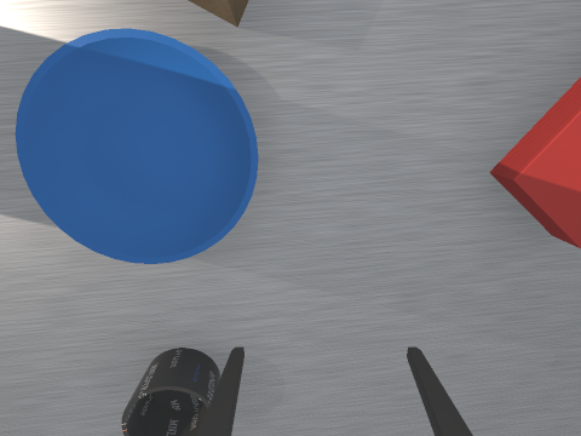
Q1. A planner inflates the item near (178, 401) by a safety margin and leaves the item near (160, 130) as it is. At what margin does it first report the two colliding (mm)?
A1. 54 mm

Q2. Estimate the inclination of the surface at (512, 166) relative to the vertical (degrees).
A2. 0 deg

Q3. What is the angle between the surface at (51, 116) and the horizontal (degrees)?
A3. 42 deg

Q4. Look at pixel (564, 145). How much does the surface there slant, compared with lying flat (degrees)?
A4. 0 deg

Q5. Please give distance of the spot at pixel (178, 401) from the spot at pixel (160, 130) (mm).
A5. 144 mm

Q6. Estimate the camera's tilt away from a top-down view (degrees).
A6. 17 deg

